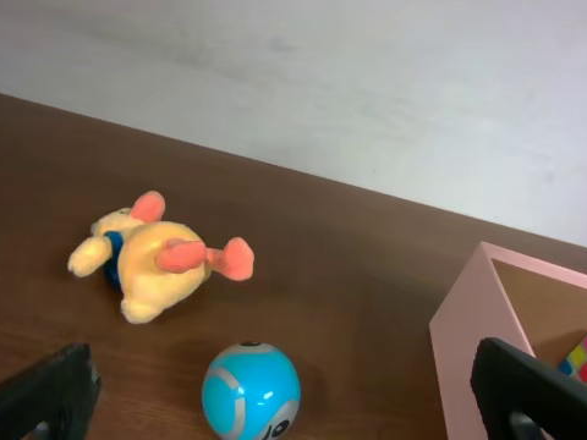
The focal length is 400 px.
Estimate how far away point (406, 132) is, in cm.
58.4
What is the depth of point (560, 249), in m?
0.624
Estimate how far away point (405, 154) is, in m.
0.601
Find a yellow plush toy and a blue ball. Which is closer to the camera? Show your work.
Yellow plush toy: at (153, 256), depth ~ 27.6 cm
Blue ball: at (251, 383), depth ~ 21.6 cm
Comparison: 21.6 < 27.6
Answer: blue ball
